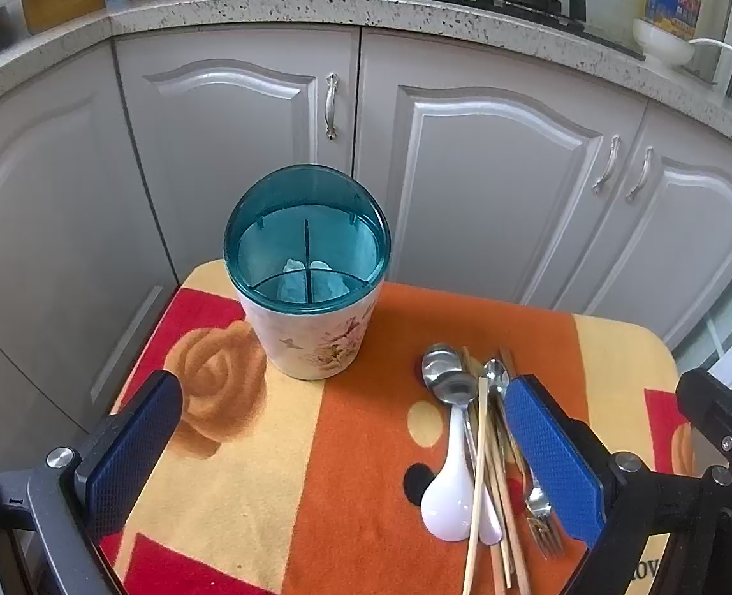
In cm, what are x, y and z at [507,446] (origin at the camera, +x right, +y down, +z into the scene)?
(12.4, 13.0, 30.9)

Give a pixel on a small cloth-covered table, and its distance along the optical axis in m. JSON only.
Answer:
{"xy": [348, 492], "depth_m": 0.279}

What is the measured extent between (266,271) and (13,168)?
1.529 ft

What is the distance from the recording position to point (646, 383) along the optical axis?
0.355 meters

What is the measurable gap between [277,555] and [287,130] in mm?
583

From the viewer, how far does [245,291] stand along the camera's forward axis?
25.2 cm

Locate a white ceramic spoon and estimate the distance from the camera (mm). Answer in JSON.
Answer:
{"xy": [449, 492], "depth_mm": 271}

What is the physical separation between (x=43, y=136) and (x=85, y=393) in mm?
513

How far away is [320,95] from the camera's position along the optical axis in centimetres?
53.5

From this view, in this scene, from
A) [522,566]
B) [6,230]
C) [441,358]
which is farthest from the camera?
[6,230]

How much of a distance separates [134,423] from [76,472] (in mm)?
21

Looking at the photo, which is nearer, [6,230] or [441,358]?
[441,358]

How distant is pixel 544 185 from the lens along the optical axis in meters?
0.580

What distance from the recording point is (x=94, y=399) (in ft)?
2.221

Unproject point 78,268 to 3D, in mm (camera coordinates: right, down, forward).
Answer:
(-527, -46, 583)

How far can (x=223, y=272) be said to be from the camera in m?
0.420

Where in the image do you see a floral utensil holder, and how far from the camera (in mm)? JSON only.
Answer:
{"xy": [313, 314], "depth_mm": 250}

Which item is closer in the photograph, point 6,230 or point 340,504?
point 340,504

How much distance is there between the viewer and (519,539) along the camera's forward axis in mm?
254

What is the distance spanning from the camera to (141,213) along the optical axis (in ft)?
2.442
